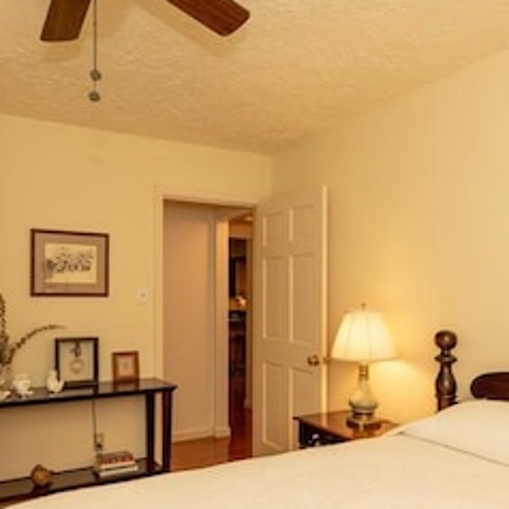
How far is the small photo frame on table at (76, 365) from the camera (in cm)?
356.4
